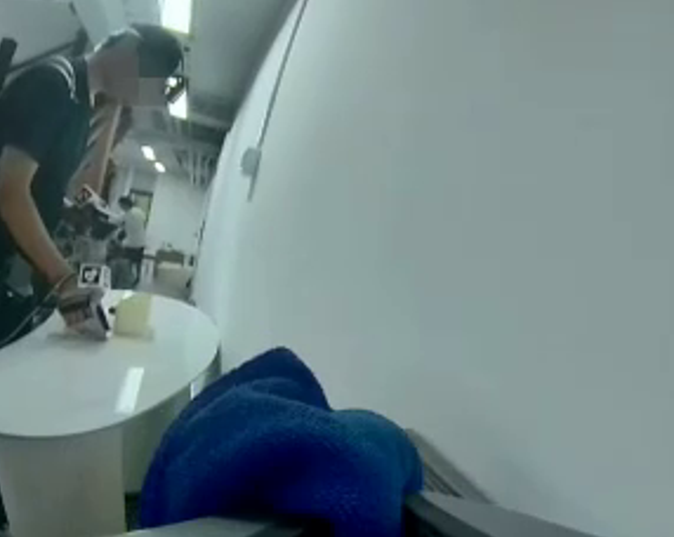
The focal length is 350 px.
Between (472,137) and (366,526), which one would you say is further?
(472,137)

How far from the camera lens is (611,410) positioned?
99 mm

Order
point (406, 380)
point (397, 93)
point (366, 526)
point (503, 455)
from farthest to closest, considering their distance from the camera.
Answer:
point (397, 93) → point (406, 380) → point (503, 455) → point (366, 526)

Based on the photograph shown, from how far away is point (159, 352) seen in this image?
0.940 metres

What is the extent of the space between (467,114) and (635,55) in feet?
0.365

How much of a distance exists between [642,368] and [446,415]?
4.20 inches

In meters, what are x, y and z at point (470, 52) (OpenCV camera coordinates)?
(0.091, -0.159, 0.231)

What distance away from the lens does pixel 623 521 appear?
0.080 metres

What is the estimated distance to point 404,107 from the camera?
30.2 centimetres

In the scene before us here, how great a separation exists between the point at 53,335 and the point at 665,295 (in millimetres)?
1171

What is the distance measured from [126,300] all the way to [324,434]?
3.746ft

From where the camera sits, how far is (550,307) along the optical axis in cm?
13.6

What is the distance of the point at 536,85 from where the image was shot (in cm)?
17.0

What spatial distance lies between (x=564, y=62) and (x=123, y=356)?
1.014m

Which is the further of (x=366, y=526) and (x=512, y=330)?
(x=512, y=330)

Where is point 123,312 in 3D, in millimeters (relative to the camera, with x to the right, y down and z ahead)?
(-648, 116, 1008)

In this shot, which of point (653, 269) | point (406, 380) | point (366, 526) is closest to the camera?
point (366, 526)

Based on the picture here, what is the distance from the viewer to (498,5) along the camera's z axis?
21.2 cm

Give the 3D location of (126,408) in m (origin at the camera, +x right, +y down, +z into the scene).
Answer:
(-0.421, 0.260, 0.620)

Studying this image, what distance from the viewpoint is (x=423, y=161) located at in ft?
0.847

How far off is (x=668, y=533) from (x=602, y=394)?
2.17 inches

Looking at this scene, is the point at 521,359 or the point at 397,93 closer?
the point at 521,359

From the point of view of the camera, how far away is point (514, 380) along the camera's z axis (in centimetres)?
14.3
